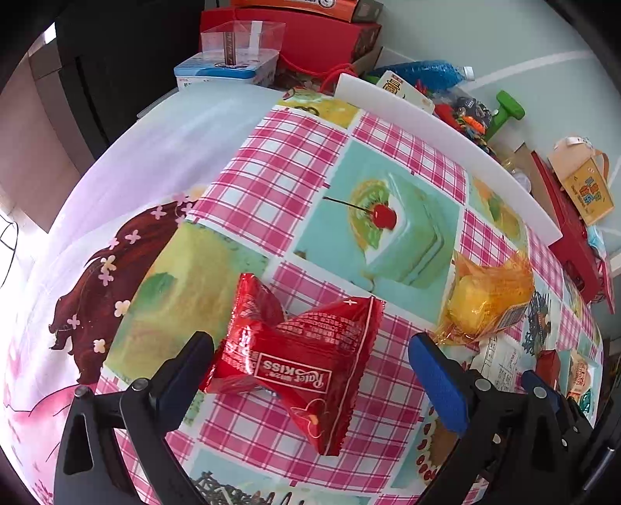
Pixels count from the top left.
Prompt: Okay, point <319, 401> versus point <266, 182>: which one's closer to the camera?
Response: Point <319, 401>.

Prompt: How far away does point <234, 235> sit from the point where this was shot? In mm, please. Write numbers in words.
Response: One hundred forty millimetres.

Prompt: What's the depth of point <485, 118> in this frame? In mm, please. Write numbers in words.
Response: Three hundred sixteen millimetres.

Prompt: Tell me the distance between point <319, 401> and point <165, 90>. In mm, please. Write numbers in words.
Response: Five hundred fifteen millimetres.

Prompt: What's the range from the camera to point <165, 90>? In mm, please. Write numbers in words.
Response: Two hundred ninety-two millimetres.

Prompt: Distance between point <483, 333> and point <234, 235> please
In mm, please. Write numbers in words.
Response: One hundred seventy-seven millimetres.

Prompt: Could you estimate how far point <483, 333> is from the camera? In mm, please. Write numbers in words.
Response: One hundred twenty-six millimetres.

